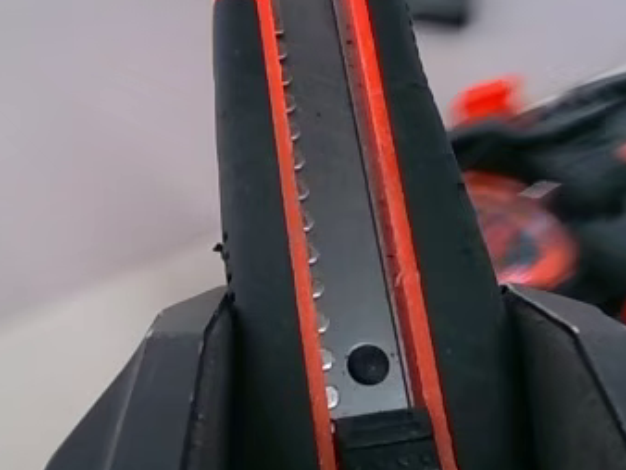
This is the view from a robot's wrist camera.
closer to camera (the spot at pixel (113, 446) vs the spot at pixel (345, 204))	The spot at pixel (113, 446)
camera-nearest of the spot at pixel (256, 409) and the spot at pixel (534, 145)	The spot at pixel (256, 409)
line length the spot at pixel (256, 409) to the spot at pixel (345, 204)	0.03 m
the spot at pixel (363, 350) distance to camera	0.08 m
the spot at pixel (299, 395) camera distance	0.08 m
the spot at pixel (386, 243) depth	0.09 m
